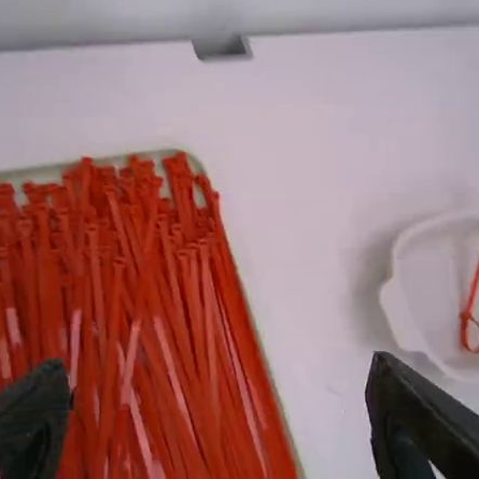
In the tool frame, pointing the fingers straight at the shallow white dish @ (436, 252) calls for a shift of 22.5 cm to the right and 14.2 cm down.
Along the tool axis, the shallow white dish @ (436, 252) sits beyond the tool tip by 30.3 cm.
